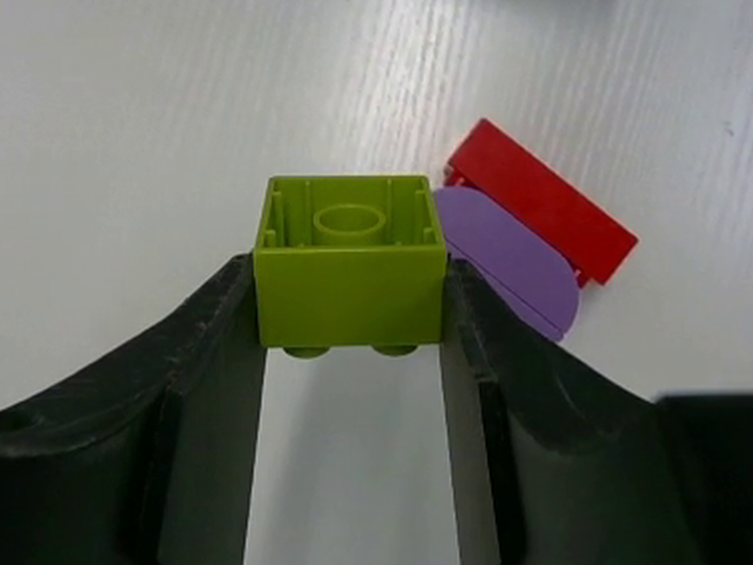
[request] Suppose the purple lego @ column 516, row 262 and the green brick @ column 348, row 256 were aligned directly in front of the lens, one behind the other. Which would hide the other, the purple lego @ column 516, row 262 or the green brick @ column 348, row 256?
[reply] The green brick
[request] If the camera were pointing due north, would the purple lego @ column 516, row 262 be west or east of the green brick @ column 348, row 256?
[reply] East
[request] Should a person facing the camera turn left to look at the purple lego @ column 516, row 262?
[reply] Yes
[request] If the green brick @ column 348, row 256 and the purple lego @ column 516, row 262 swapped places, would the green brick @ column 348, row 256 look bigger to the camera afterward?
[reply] No
